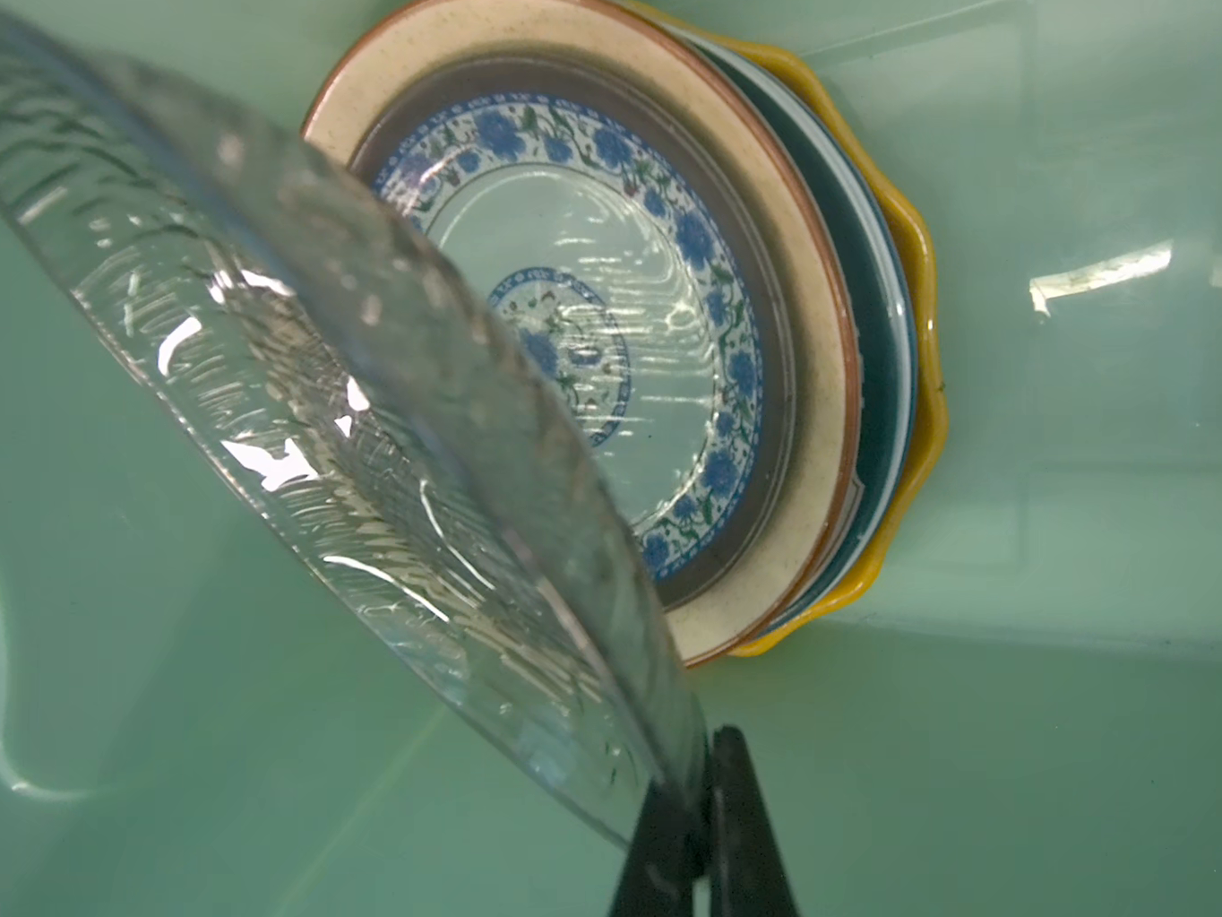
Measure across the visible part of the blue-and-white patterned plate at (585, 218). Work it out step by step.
Real size ≈ 11.8 cm
Opposite edges: (459, 64), (769, 491)
Apparent size = √((769 - 459)² + (491 - 64)²) = 528 px
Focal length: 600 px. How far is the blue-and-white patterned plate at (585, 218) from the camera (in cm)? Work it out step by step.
Distance from the camera = focal length · real size / apparent size = 600 · 11.8 / 528 = 13.4 cm
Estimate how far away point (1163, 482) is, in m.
0.17
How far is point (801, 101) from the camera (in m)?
0.13
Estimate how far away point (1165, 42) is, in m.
0.14
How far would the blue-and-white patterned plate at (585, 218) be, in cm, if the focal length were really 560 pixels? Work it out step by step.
Distance from the camera = focal length · real size / apparent size = 560 · 11.8 / 528 = 12.5 cm
